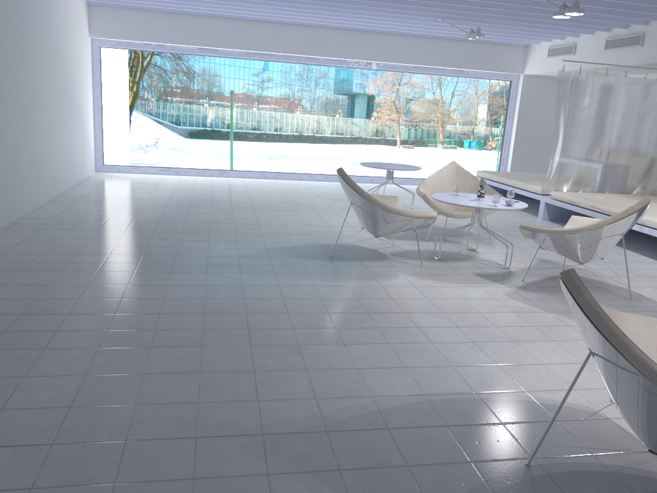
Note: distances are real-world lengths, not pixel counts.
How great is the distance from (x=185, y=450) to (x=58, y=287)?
2055 mm

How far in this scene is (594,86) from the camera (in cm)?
700

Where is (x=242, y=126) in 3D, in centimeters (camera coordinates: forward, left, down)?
(1081, 164, -229)

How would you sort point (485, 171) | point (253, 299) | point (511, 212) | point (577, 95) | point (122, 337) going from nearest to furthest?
point (122, 337) → point (253, 299) → point (577, 95) → point (511, 212) → point (485, 171)

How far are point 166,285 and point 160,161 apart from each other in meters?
7.41

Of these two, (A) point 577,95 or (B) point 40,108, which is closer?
(B) point 40,108

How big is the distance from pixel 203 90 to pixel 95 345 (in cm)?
846

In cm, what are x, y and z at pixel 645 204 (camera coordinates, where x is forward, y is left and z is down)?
(403, -225, -30)

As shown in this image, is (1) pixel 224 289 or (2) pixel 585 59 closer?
(1) pixel 224 289

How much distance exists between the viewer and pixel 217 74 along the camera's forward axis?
10502 millimetres

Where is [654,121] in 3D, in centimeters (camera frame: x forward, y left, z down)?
(732, -419, -161)

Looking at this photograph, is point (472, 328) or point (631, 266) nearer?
point (472, 328)

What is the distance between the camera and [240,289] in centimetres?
385

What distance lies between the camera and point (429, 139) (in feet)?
37.9

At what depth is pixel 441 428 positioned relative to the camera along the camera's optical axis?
231 cm

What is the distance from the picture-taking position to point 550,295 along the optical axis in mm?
4176

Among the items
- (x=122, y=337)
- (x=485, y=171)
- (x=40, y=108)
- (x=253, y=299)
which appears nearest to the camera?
(x=122, y=337)

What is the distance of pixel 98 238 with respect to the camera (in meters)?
4.93

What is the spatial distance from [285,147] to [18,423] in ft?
30.5

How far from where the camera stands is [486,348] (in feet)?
10.3

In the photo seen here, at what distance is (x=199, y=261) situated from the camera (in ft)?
14.6

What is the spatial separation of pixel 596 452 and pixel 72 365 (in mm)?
2273

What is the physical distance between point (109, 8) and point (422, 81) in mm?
5853
